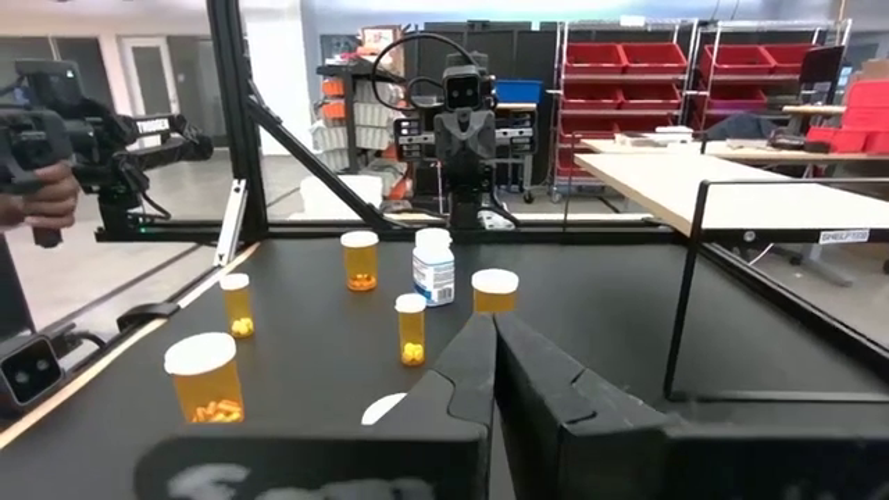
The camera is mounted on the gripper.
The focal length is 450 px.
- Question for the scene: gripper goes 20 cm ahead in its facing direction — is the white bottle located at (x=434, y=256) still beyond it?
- yes
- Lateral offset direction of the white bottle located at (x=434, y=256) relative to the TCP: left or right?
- left
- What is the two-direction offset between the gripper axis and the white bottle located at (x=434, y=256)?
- 2.6 cm to the left and 12.9 cm down
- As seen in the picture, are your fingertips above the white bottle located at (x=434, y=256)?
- no
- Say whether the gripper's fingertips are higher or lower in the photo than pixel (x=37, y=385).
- higher
